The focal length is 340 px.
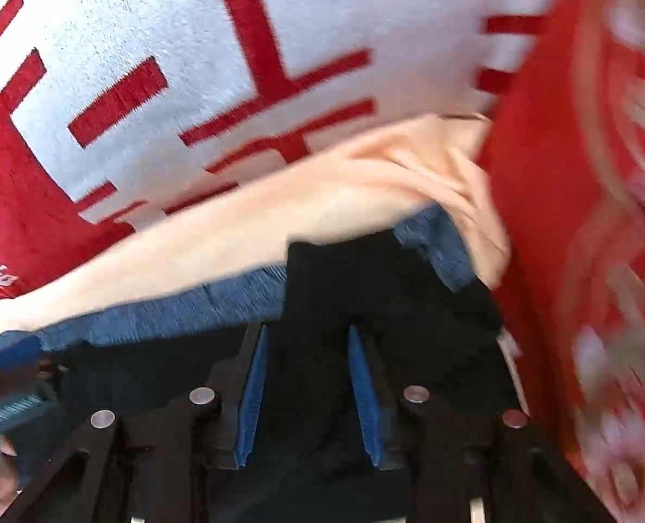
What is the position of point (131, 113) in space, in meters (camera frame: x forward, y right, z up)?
(0.152, -0.107, 0.082)

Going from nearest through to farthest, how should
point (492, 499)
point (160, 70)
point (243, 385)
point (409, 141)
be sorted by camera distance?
point (492, 499) → point (243, 385) → point (160, 70) → point (409, 141)

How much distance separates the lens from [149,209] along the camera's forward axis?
0.758 feet

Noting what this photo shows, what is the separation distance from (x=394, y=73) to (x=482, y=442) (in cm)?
17.0

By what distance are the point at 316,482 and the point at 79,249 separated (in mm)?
282

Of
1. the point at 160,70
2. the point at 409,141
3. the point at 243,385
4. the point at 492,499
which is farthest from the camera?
the point at 409,141

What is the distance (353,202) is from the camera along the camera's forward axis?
0.647 ft

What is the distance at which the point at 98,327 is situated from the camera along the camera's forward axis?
0.225m

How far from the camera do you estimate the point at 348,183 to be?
0.201 meters

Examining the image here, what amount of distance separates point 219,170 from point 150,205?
6.6 centimetres

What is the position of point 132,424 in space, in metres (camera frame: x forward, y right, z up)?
(0.071, -0.050, -0.044)

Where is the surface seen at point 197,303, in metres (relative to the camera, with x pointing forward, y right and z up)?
(0.207, -0.081, -0.028)

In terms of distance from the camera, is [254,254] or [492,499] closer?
[492,499]

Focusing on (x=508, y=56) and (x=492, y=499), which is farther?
(x=508, y=56)

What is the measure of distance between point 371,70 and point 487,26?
70 millimetres

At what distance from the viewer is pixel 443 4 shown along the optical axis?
115 millimetres

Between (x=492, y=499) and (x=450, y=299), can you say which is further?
(x=450, y=299)

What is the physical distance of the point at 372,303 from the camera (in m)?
0.159

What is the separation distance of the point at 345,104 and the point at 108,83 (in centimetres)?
13.3

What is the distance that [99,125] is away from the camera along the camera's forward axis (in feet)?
0.499

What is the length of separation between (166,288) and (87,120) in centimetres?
13.0

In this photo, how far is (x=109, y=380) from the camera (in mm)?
202

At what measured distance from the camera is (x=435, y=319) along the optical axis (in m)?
0.151
